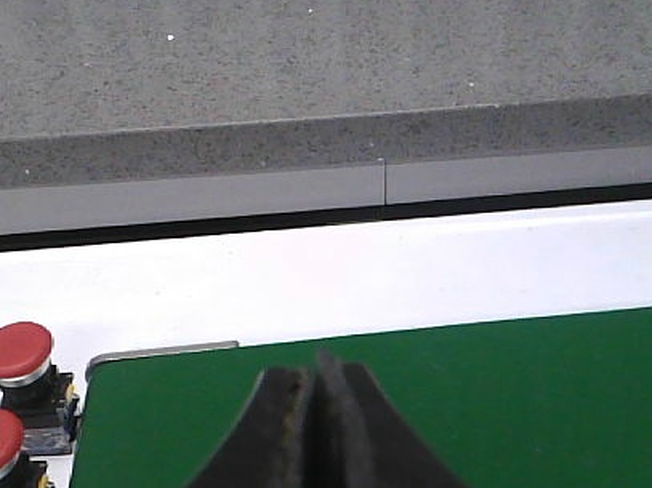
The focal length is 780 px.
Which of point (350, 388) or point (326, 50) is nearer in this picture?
point (350, 388)

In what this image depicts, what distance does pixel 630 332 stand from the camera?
0.41m

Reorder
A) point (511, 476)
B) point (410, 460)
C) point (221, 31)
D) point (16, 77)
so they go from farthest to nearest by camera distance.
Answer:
point (221, 31)
point (16, 77)
point (511, 476)
point (410, 460)

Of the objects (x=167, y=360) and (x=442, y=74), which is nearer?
(x=167, y=360)

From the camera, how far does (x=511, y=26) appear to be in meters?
0.64

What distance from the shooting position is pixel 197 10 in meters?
0.70

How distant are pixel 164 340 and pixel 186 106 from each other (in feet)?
0.56

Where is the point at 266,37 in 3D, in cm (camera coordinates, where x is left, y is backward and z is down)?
(4.9, -65.0, -17.2)

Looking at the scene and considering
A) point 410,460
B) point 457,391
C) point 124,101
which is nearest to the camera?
point 410,460

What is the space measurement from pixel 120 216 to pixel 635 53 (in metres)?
0.41

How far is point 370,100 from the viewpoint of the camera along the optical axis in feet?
1.83

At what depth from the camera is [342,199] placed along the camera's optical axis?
60.0 centimetres

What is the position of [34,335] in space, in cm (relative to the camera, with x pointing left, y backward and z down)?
(15.5, -41.6, 4.8)

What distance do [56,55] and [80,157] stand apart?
0.451 feet

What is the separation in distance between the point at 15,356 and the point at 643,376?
31.4 cm

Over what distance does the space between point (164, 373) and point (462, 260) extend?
0.25 m

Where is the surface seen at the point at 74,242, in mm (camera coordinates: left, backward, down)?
(195, -606, -1)

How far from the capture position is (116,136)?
0.54m

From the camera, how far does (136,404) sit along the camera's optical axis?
15.12 inches

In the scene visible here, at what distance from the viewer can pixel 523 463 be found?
1.146 ft

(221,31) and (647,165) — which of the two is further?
(221,31)

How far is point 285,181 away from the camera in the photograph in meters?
0.58

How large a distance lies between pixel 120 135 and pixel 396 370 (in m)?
0.27
